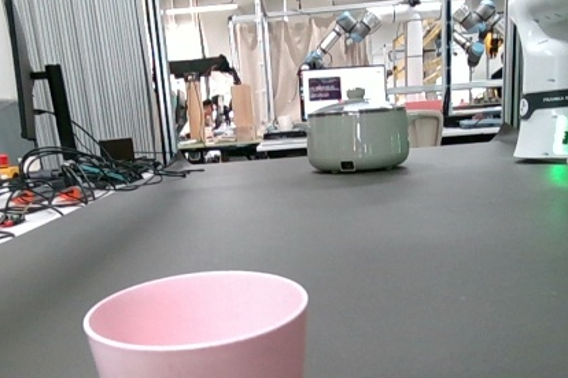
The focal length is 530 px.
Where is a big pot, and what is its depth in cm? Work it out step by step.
Position in the image: (358, 134)
Endpoints: (309, 131), (406, 131)
Size in pixels = 406 − 309 = 97 px
Actual size ≈ 22.7 cm
Distance = focal length × actual size / size in pixels = 530 × 22.7 / 97 = 124.0 cm
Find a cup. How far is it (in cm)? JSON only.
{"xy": [199, 354], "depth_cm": 15.0}
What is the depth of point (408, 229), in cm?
62.8
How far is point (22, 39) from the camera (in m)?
1.225
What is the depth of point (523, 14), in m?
1.135
